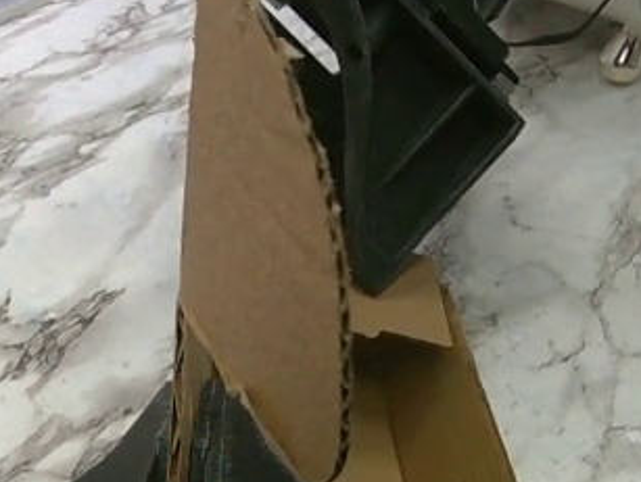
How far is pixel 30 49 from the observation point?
1.983 ft

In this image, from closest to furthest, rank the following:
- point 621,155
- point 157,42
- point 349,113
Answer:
1. point 349,113
2. point 621,155
3. point 157,42

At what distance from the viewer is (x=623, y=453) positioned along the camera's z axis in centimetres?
31.5

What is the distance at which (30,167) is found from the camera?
478mm

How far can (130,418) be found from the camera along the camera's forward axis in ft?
1.082

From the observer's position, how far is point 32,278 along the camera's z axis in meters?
0.400

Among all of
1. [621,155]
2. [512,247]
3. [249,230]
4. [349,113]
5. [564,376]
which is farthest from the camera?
[621,155]

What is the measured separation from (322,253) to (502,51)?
20.7 cm

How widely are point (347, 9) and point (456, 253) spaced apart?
0.167 meters

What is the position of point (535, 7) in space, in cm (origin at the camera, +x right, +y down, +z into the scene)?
(15.2, -16.6, 61.6)

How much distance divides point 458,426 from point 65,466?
153mm

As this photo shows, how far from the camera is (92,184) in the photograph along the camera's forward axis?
46.2 cm

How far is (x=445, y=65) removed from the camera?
11.40 inches

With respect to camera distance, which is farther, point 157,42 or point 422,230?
point 157,42

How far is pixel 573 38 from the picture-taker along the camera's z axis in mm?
580

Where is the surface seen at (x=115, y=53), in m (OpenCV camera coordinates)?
(-0.149, -0.136, 0.591)

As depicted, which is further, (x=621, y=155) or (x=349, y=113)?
(x=621, y=155)

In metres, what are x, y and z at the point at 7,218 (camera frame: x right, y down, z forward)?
(-0.174, -0.013, 0.440)

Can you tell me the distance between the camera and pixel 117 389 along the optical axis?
13.48 inches

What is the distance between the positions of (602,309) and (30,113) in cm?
37.0

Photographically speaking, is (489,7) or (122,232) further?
(122,232)

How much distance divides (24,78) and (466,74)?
15.18 inches

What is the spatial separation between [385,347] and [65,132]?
0.915 ft
